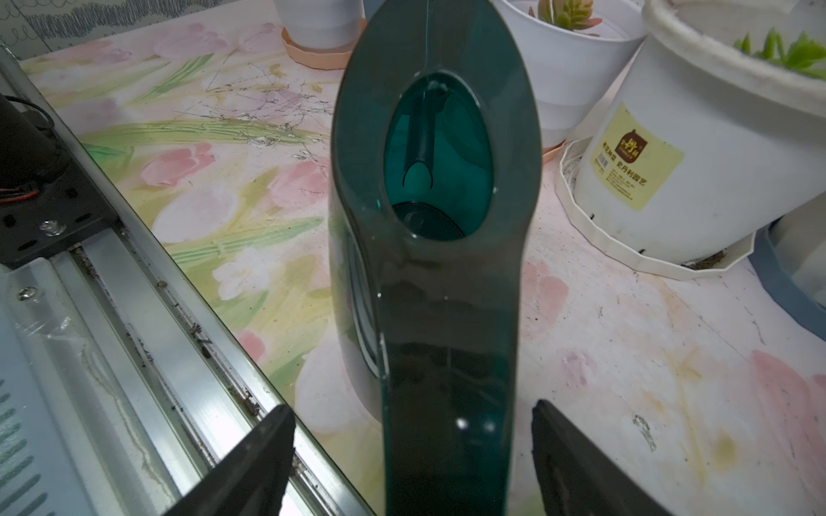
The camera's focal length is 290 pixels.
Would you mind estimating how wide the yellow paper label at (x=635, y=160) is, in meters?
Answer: 0.056 meters
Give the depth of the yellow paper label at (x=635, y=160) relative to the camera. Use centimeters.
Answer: 20.8 centimeters
